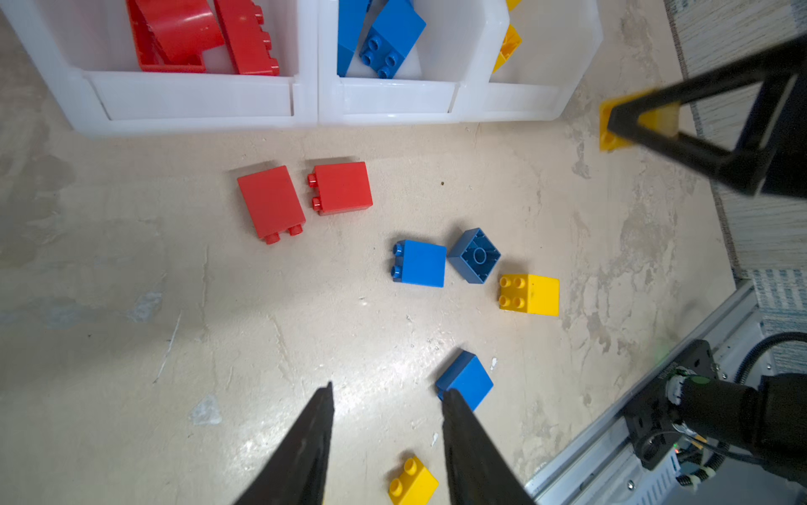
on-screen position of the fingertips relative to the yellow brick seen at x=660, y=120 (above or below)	below
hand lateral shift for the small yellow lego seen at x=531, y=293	right: 4.9 in
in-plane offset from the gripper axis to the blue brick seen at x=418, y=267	right: 1.0 in; down: 1.1 in
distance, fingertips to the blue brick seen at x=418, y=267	5.3 in
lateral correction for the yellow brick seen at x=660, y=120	right: 6.9 in
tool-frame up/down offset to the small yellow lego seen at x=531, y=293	down: 2.2 in
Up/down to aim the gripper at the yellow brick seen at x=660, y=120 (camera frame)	up
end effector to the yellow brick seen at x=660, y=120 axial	5.2 in
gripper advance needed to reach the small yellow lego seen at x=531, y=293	5.4 in
